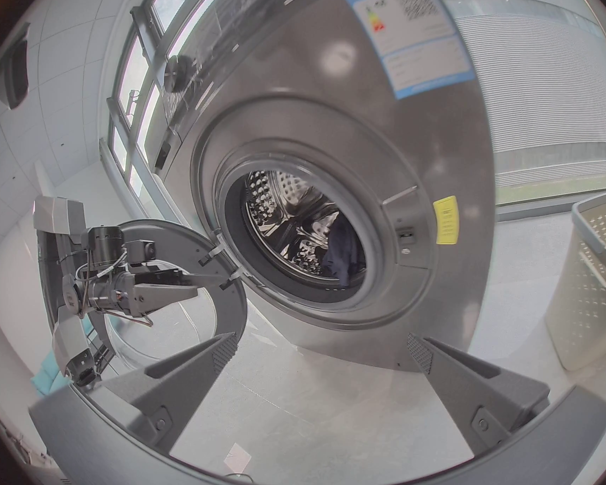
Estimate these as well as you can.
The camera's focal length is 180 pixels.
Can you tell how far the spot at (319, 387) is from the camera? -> About 491 mm
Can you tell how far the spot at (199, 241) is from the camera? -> About 385 mm
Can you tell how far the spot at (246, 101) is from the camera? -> About 175 mm
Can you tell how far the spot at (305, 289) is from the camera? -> About 425 mm
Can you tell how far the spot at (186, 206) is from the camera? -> About 403 mm
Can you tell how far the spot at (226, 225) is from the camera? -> About 356 mm
